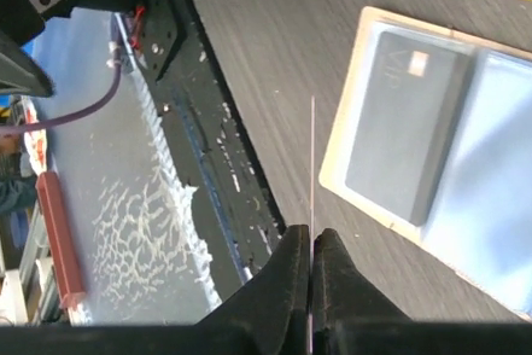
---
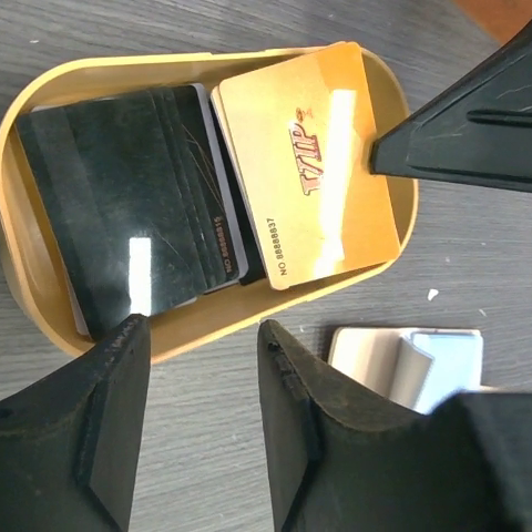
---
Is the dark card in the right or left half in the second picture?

Left

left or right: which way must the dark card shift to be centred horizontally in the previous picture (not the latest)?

Left

